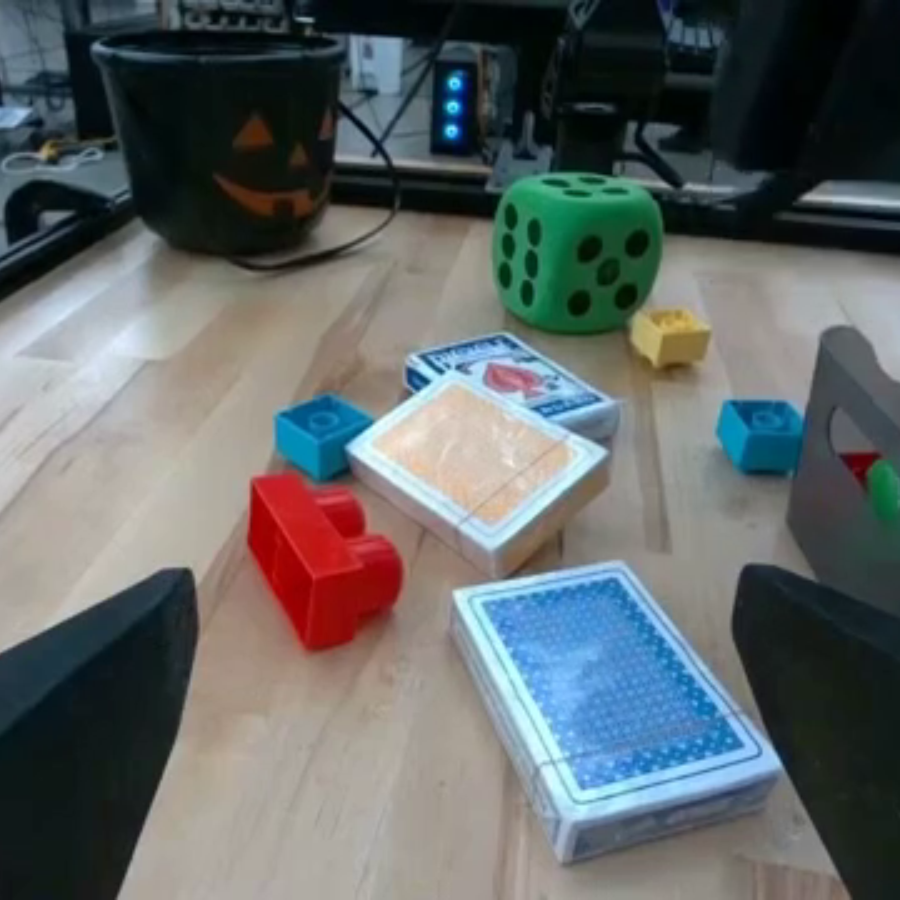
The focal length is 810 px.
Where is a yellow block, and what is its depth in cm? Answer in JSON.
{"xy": [668, 328], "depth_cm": 46.2}
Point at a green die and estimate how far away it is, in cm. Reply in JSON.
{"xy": [578, 228], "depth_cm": 46.1}
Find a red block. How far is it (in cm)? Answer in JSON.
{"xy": [328, 563], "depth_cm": 27.3}
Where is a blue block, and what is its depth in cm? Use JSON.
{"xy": [318, 426], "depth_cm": 36.2}
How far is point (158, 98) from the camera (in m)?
0.529
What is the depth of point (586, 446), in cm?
32.8
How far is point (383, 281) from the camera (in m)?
0.573
